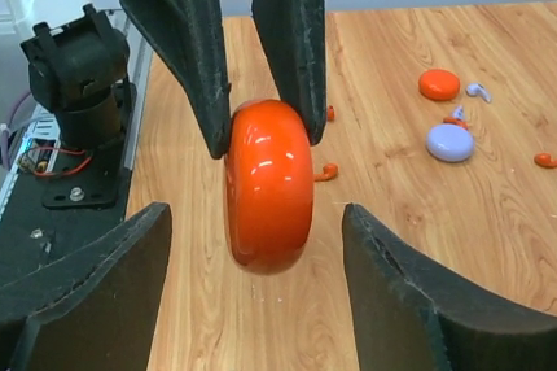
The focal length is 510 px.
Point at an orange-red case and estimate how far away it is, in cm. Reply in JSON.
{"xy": [270, 182], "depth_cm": 11.9}
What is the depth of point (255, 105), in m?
0.14
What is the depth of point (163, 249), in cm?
14.1
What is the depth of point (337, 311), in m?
0.41
